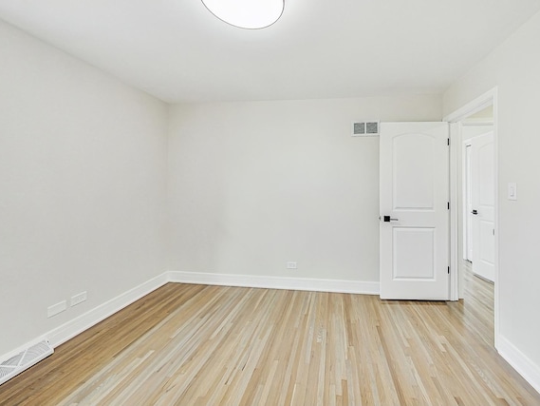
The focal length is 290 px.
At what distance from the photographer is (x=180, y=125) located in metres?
4.08

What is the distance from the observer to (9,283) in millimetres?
2165

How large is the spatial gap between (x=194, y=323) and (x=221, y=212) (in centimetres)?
155

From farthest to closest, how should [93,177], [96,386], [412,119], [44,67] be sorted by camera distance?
[412,119], [93,177], [44,67], [96,386]

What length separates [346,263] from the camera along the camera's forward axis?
3.65 meters

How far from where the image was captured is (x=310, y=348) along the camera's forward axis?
234 centimetres

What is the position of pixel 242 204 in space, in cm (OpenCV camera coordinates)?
(-36, 2, 393)

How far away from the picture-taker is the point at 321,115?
3.69m

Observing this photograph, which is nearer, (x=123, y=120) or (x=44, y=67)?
(x=44, y=67)

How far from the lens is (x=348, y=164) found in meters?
3.63

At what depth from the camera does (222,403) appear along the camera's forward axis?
5.74 ft

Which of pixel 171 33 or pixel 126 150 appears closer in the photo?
pixel 171 33

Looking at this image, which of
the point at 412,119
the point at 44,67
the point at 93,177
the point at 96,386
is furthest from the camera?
the point at 412,119

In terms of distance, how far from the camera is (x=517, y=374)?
76.4 inches

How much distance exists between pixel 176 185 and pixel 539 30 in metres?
3.90

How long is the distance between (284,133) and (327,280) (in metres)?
1.99

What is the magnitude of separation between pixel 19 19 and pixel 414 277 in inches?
166

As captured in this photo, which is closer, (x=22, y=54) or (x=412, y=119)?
(x=22, y=54)

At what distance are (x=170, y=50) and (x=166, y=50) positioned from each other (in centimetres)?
3

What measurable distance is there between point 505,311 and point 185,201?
3.65 m

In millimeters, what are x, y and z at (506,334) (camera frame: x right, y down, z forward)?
(1806, 1000, 2135)

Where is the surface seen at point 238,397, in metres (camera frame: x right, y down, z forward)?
(-0.19, 1.20, 1.80)

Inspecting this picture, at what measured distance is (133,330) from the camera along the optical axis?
2.73 metres
